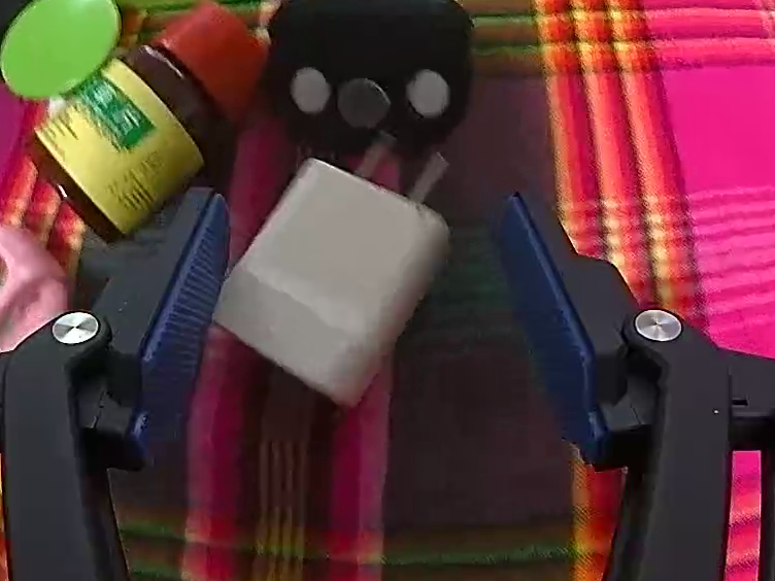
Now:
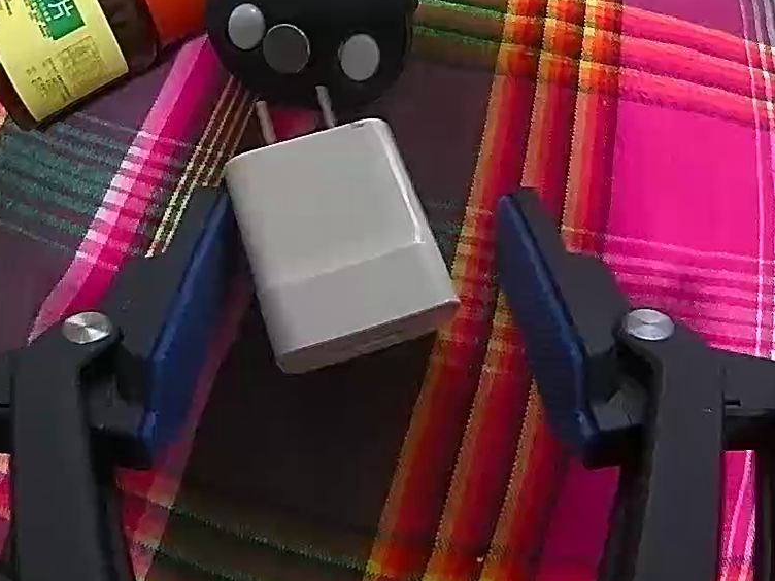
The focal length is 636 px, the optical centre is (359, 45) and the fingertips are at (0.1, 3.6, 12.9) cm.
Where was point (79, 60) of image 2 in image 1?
[159, 165]
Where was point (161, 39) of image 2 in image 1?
[227, 123]
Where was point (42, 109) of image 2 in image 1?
[130, 221]
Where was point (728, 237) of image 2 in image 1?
out of view
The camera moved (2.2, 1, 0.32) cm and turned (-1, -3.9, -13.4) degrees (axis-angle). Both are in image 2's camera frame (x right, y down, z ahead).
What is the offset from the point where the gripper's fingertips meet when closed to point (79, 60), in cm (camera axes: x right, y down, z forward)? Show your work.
In image 1: (159, 165)
Lens distortion: too large to triangulate
Depth ≈ 12.6 cm
Right of the camera ≈ -5.9 cm
Down from the camera ≈ 0.3 cm
Offset = (right, down, depth) - fingertips = (-5.9, 0.3, 12.6) - (0.1, 3.6, 12.9) = (-6.0, -3.3, -0.3) cm
Between the fingers? no
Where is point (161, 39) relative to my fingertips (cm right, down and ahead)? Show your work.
In image 1: (227, 123)
Lens distortion: small
Without the rotation = (227, 123) rotated by (1, 3.9, 13.4) degrees = (258, 84)
Shift in x = 258 - 161 = 97 px
Pixels from centre = 258 - 359 = -101 px
Depth = (focal length * move right - pixels from centre * move ahead) / shift = (636 * 2.2 - (-101) * 0.32) / 97 = (1399.2 - (-32.32)) / 97 = 1431.52 / 97 = 14.8 cm
Right of the camera = (x - centre x) * depth / focal length = (161 - 359) * 14.8 / 636 = -4.6 cm
Down from the camera = (y - centre y) * depth / focal length = (39 - 45) * 14.8 / 636 = -0.1 cm
Offset = (right, down, depth) - fingertips = (-4.6, -0.1, 14.8) - (0.1, 3.6, 12.9) = (-4.7, -3.7, 1.9) cm
Between the fingers? no
